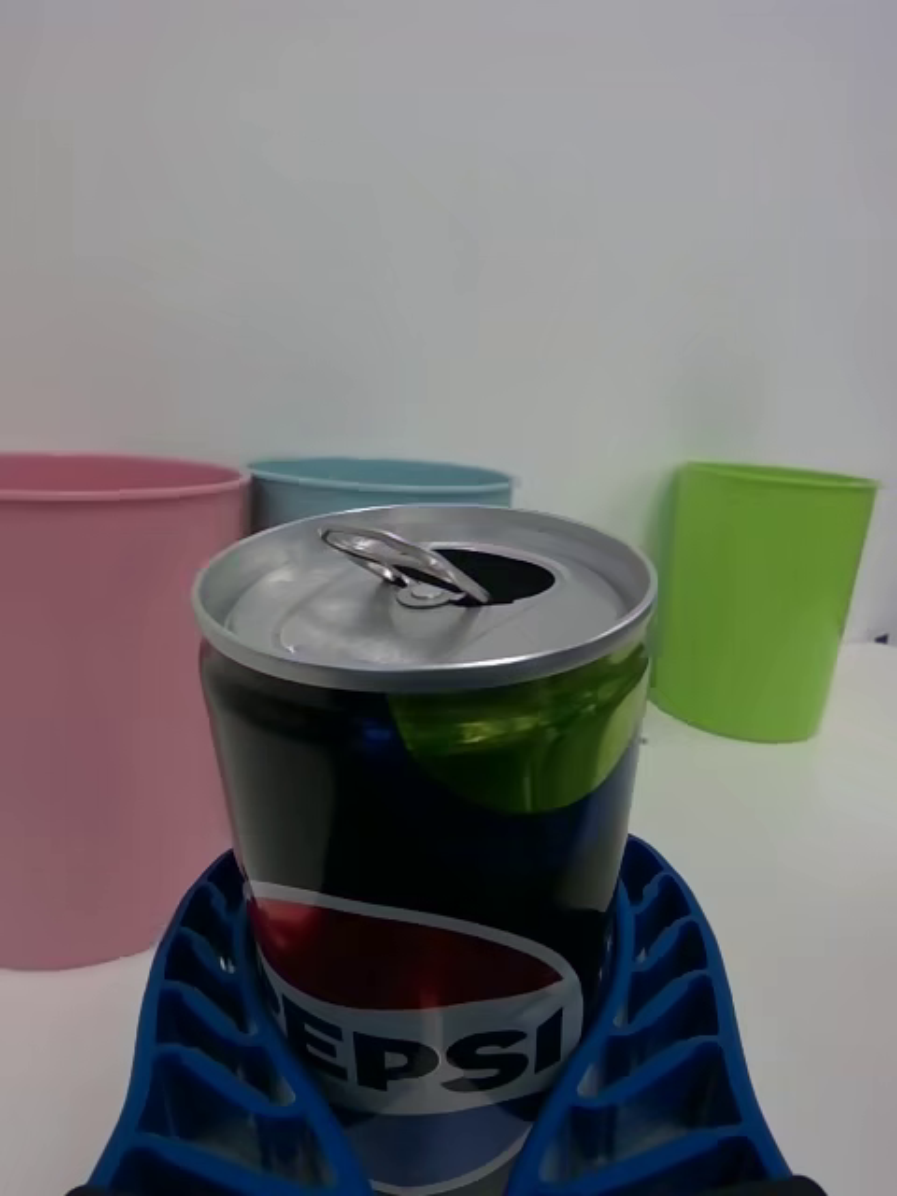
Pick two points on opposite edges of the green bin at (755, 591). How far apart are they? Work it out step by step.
True span: about 25.9 cm
Edges: (733, 737), (778, 468)
Apparent span = sqrt((778 - 733)^2 + (737 - 468)^2) = 273 px
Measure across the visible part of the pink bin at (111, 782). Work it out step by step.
True span: about 26.4 cm
Edges: (124, 456), (124, 953)
Apparent span = 953 - 456 = 497 px
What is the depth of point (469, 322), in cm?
53.1
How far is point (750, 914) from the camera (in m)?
0.408
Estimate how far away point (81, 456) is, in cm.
41.5
